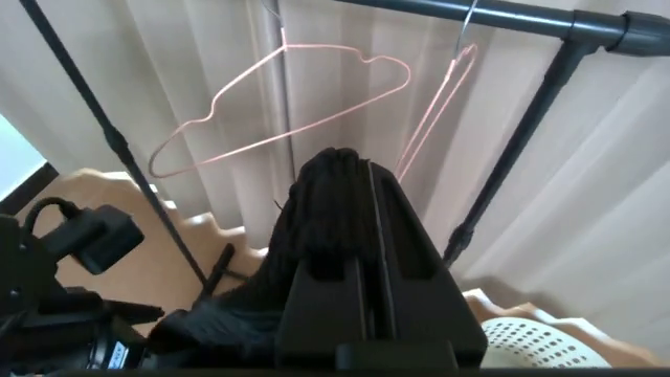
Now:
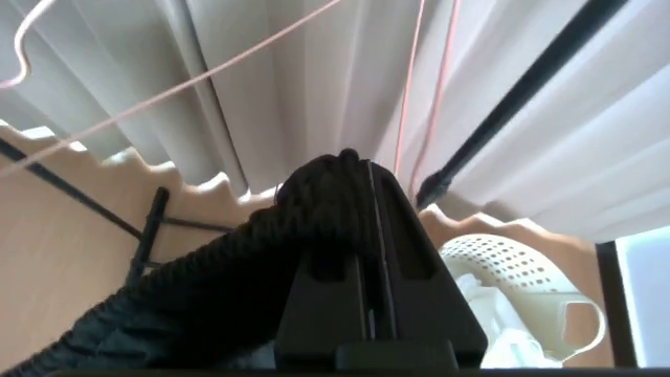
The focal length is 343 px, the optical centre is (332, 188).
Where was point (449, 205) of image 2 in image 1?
[493, 290]
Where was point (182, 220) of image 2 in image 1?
[239, 274]
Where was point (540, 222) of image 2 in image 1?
[599, 325]
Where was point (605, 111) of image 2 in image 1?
[630, 198]
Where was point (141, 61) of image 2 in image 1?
[242, 137]
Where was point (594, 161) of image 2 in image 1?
[635, 251]
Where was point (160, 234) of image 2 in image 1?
[221, 283]
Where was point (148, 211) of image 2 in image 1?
[215, 261]
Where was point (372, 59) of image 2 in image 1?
[418, 144]
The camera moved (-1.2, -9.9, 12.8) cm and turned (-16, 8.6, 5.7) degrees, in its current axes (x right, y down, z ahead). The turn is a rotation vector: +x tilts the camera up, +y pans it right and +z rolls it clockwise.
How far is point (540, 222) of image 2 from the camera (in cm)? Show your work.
Match in image 1: (599, 325)
Lens distortion: small
Corrected for the turn = (599, 325) rotated by (16, -8.6, -5.7) degrees = (519, 195)
Disparity in y = 195 - 222 = -27 px
Pixels from centre = 195 - 188 = 7 px
Depth = (focal length × move down - pixels from centre × move ahead) / disparity = (343 × (-9.9) - 7 × 12.8) / (-27) = (-3395.7 - 89.6) / (-27) = -3485.3 / (-27) = 129.1 cm
